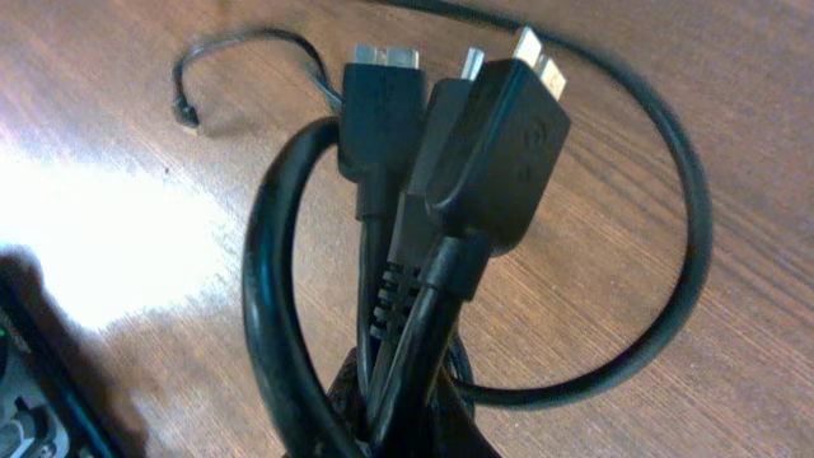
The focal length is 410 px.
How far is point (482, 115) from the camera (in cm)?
7.6
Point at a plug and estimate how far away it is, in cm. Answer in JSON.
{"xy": [504, 141], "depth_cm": 7.5}
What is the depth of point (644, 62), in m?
0.264
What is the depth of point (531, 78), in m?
0.076
